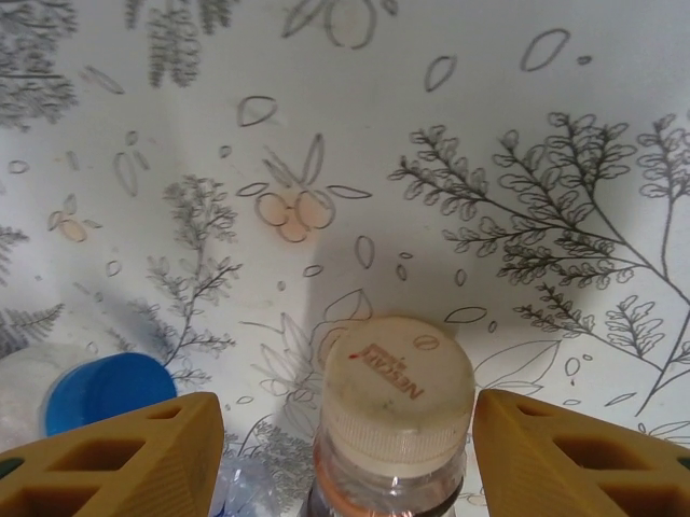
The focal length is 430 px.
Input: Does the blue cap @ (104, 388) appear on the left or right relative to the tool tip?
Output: left
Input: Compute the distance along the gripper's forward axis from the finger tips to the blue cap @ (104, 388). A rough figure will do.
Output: 0.02 meters
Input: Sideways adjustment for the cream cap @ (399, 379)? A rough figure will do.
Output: right 0.01 meters
